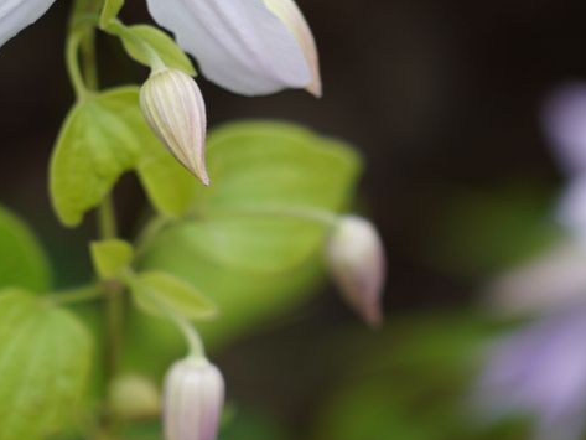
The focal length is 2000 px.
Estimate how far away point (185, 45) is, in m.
0.24
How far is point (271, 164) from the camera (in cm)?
28.9
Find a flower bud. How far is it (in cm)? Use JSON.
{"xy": [177, 115], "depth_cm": 23.3}
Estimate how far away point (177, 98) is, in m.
0.23
